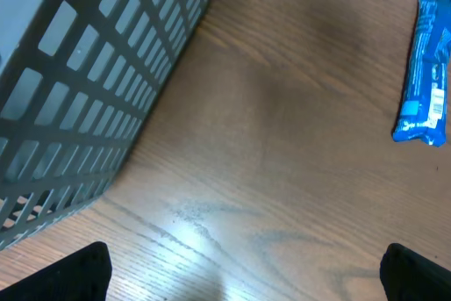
Prompt: If the hand keeps moving straight where it points, how far until the fingertips are level with the blue packet at (441, 14) in millimetres?
Response: approximately 329 millimetres

Prompt: Tell me whether the blue packet at (441, 14) is left or right of the end effector.
Response: right

